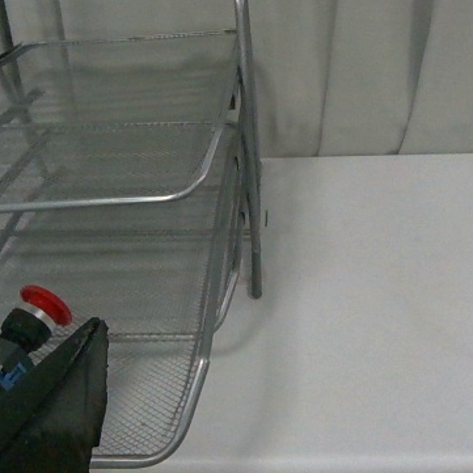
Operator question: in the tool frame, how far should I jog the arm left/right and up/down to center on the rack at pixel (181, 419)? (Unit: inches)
left by 1.8, then down by 6.0
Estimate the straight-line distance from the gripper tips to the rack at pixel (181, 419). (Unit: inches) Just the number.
7.3
